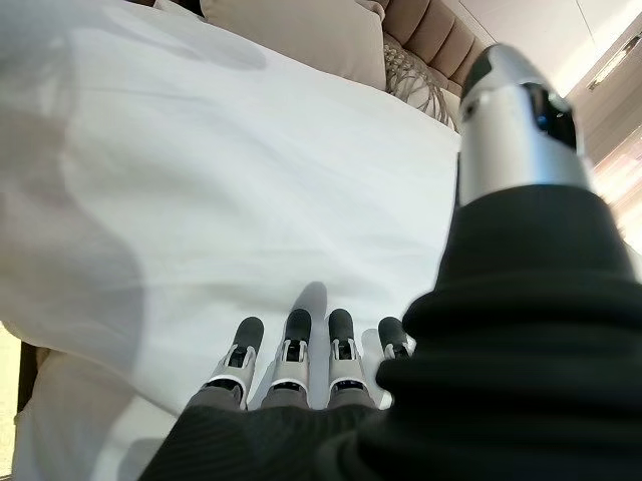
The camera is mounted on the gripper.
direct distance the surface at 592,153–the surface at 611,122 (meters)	0.21
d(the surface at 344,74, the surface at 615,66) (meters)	1.94
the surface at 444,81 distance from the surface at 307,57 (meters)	0.96
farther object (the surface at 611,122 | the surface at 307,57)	surface at 611,122
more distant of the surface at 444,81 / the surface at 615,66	surface at 615,66
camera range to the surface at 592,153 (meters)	2.04
